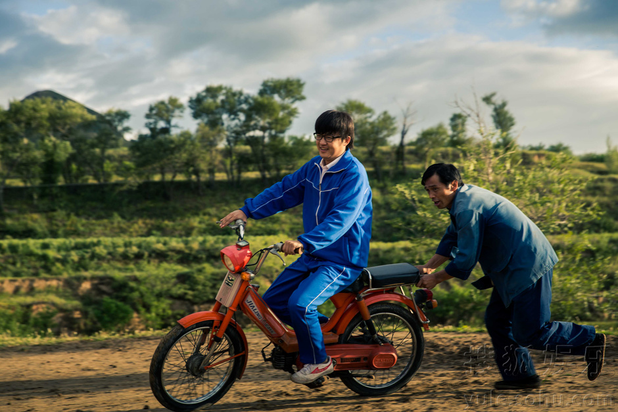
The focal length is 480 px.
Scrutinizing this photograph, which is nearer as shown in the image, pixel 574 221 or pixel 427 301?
pixel 427 301

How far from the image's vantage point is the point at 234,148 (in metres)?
44.0

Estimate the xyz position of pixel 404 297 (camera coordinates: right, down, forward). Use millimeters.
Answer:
(807, 771, 4031)

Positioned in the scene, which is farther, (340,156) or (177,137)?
(177,137)

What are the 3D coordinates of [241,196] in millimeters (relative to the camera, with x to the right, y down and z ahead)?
(-5459, -799, 38719)

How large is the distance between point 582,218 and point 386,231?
18.3m

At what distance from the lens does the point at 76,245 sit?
22.8 m

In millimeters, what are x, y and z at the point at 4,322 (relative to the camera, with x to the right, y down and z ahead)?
(-8450, 3252, 13281)

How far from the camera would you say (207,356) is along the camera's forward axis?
3.55 meters

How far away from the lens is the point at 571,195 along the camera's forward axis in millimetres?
11180

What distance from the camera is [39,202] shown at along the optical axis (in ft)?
119

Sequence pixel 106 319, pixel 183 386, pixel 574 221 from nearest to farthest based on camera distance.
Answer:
pixel 183 386, pixel 574 221, pixel 106 319

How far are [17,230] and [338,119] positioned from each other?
35.0 m

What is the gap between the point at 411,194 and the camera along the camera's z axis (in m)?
12.1

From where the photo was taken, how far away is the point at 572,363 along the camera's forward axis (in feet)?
15.0

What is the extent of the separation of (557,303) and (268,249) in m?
8.99

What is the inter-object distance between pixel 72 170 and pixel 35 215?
23.4ft

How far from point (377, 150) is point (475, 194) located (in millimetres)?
39094

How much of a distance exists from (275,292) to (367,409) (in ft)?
3.69

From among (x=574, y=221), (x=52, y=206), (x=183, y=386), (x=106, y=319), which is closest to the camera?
(x=183, y=386)

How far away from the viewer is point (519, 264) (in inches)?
140

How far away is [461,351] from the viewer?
17.5 feet

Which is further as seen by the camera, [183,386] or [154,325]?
[154,325]
